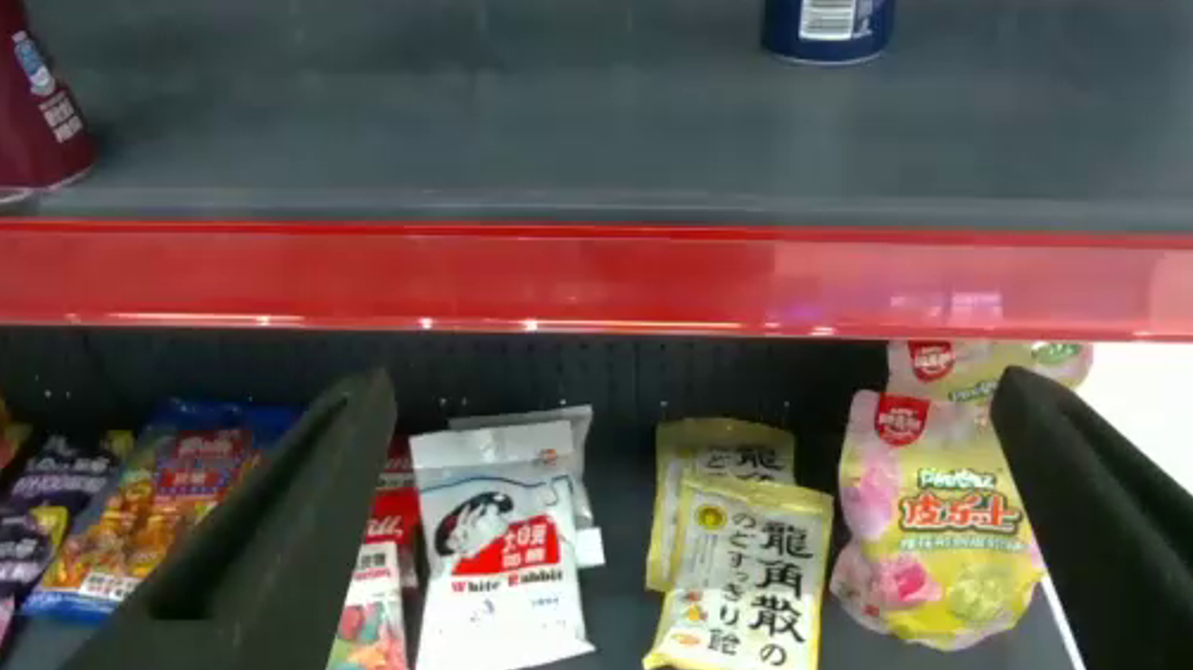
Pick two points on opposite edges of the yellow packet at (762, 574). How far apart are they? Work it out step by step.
Actual size: about 12.6 cm
Edge pixels: (673, 557), (824, 587)
Size in pixels = sqrt((824 - 673)^2 + (587 - 557)^2) = 154 px
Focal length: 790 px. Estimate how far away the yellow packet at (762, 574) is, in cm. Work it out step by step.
Depth = focal length * actual size / size in pixels = 790 * 12.6 / 154 = 64.6 cm
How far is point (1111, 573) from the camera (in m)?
0.098
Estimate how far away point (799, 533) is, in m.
0.680
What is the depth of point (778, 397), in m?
0.773
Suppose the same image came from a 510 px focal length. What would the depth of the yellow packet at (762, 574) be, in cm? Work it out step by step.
Depth = focal length * actual size / size in pixels = 510 * 12.6 / 154 = 41.7 cm
